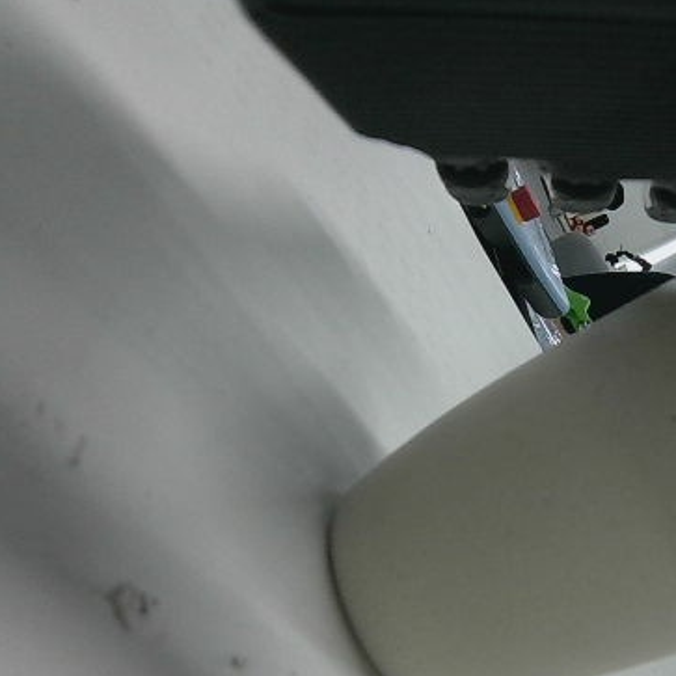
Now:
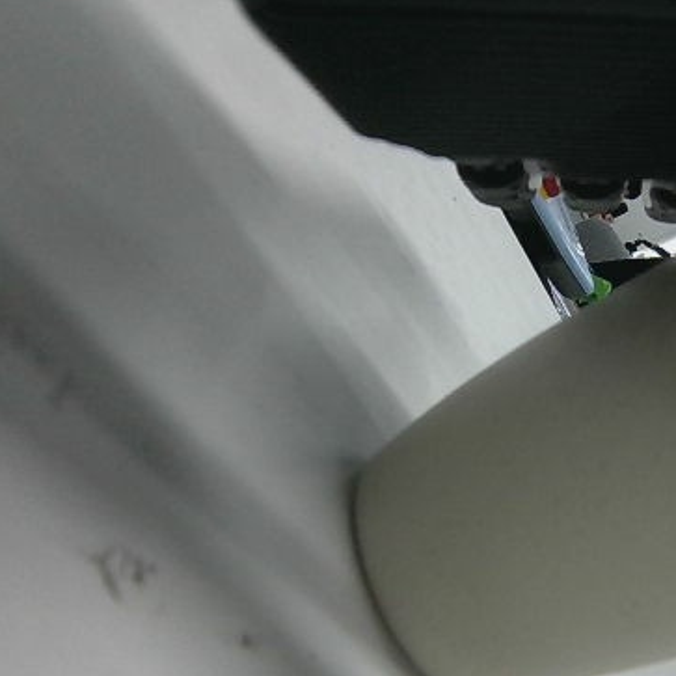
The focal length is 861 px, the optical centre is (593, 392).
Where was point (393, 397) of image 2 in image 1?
[367, 433]
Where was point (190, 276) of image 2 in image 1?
[182, 338]
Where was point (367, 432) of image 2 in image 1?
[343, 468]
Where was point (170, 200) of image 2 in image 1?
[162, 270]
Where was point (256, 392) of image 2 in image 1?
[241, 439]
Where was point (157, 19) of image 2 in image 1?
[147, 99]
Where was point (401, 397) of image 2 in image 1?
[375, 433]
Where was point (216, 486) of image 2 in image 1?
[207, 528]
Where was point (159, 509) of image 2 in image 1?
[158, 550]
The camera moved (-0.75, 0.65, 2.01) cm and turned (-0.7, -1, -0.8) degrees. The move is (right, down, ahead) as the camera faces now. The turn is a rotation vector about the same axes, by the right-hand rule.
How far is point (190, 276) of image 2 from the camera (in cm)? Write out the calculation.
In image 1: (182, 338)
Lens distortion: small
Without the rotation = (182, 338) rotated by (0.7, 1, 0.8) degrees = (201, 322)
Shift in y = 322 - 276 = 46 px
Pixels from centre = 322 - 392 = -70 px
Depth = (focal length * move down - pixels from centre * move ahead) / shift = (861 * 0.65 - (-70) * 2.01) / 46 = (559.65 - (-140.7)) / 46 = 700.35 / 46 = 15.2 cm
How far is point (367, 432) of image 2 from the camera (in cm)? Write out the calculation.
In image 1: (343, 468)
Lens distortion: small
Without the rotation = (343, 468) rotated by (0.7, 1, 0.8) degrees = (358, 454)
Shift in y = 454 - 432 = 22 px
Pixels from centre = 454 - 392 = 62 px
Depth = (focal length * move down - pixels from centre * move ahead) / shift = (861 * 0.65 - 62 * 2.01) / 22 = (559.65 - 124.62) / 22 = 435.03 / 22 = 19.8 cm
